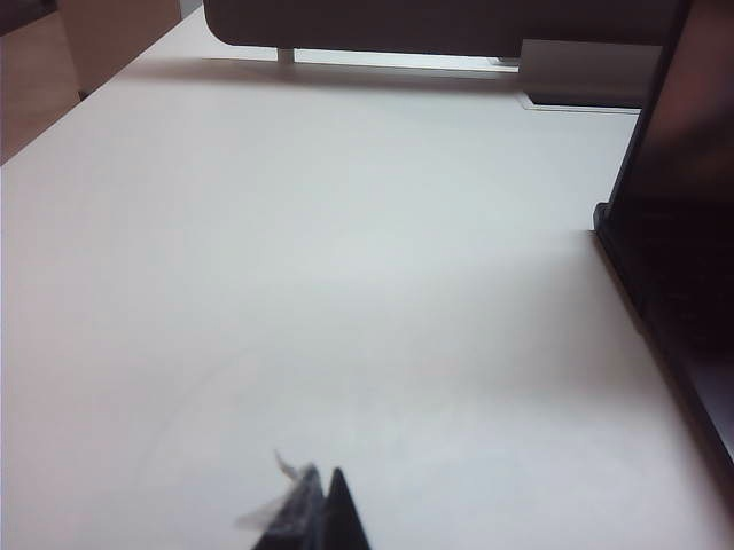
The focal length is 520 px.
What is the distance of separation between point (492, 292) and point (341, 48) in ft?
1.61

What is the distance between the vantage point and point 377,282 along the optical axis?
343 millimetres

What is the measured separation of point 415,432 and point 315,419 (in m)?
0.05

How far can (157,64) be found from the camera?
0.69 meters

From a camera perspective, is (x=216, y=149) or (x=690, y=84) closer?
(x=690, y=84)

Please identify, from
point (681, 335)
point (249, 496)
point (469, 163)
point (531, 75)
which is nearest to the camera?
point (249, 496)

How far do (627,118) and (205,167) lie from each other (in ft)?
1.58

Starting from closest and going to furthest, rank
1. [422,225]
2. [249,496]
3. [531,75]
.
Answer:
[249,496] → [422,225] → [531,75]

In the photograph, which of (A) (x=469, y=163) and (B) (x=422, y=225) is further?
(A) (x=469, y=163)

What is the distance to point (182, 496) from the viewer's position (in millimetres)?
220

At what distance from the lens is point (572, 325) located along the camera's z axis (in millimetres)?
318

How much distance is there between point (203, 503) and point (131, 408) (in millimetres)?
66

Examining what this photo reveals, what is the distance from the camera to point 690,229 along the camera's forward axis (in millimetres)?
372

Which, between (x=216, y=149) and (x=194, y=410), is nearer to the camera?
(x=194, y=410)

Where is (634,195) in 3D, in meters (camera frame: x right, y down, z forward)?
(0.180, -0.056, 0.364)

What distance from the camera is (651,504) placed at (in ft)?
0.74

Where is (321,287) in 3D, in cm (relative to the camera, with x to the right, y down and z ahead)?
(-3.6, 0.7, 33.6)

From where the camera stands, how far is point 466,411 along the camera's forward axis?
262 mm

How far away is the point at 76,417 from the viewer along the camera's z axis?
0.813 feet

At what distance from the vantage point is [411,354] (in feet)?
0.96

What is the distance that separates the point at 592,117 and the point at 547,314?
386 mm

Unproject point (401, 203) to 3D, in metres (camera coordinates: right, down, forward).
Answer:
(0.021, -0.060, 0.428)

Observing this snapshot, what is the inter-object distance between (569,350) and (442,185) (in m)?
0.21
